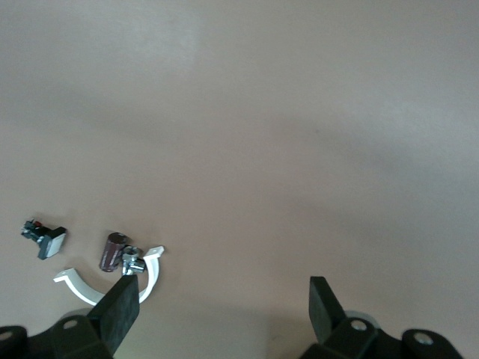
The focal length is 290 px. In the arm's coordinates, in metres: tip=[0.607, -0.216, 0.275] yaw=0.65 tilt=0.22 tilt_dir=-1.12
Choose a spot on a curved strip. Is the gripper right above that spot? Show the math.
Curved strip: pixel (69, 276)
Spot straight below the gripper: (242, 169)
Error right in the picture ≈ -0.301 m
Error up in the picture ≈ -0.184 m
Picture right, in the arm's axes = (cos(yaw), sin(yaw)) = (cos(0.65), sin(0.65)) = (0.796, 0.605)
Picture up, in the arm's axes = (-sin(yaw), cos(yaw)) = (-0.605, 0.796)
Move = error right × picture right + error up × picture up = -0.301 × (0.796, 0.605) + (-0.184) × (-0.605, 0.796) = (-0.128, -0.329) m
Target = tip + move = (0.607, -0.216) + (-0.128, -0.329) = (0.479, -0.545) m
Distance to move = √((-0.128)² + (-0.329)²) = 0.353 m
Lined up (within 0.02 m)? 0.353 ≥ 0.02, so no
